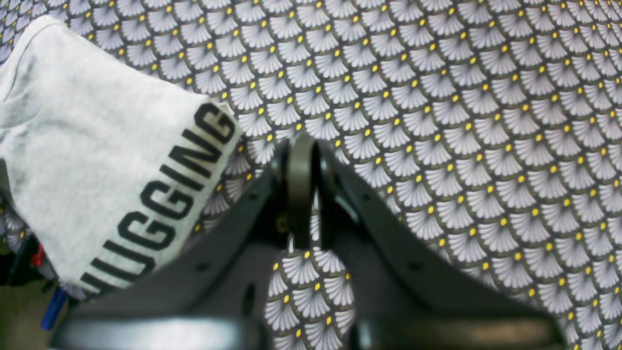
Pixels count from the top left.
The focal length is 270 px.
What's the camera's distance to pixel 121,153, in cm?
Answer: Its depth is about 20.3cm.
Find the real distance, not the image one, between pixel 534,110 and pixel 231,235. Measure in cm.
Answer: They're about 27.2cm apart.
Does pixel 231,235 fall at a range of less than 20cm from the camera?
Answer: yes
